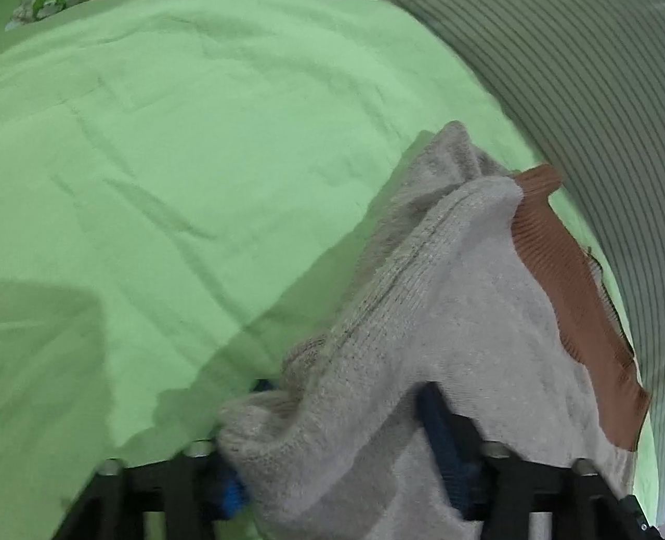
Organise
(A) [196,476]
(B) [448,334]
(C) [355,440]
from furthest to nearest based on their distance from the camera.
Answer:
(B) [448,334] → (C) [355,440] → (A) [196,476]

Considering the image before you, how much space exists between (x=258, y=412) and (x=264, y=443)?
1.0 centimetres

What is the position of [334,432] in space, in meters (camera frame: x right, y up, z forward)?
(0.000, -0.043, 0.079)

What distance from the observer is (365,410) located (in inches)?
3.53

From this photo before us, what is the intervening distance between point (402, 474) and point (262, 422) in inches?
2.42

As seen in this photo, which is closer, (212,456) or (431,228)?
(212,456)

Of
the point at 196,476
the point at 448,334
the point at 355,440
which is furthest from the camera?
the point at 448,334

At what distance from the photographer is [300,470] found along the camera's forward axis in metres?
0.074

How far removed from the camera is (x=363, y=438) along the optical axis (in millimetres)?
96

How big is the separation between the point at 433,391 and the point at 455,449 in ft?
0.101

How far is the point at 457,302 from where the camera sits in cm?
13.5

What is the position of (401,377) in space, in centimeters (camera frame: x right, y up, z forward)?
(2.4, -3.8, 10.8)

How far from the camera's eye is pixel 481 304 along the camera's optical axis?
0.142 m

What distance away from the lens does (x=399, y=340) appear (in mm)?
97

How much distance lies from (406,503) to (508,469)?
0.059 m

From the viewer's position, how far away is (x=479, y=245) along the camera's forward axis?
15.2 centimetres

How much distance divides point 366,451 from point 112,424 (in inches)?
3.73

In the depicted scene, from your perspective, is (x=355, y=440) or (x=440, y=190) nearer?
(x=355, y=440)

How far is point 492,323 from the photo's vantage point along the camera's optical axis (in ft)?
0.465

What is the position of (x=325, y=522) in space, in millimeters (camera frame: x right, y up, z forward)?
(-3, -83, 83)

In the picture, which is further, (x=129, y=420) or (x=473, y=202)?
(x=473, y=202)

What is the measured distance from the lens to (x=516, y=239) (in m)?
0.173

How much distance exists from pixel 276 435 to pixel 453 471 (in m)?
0.049
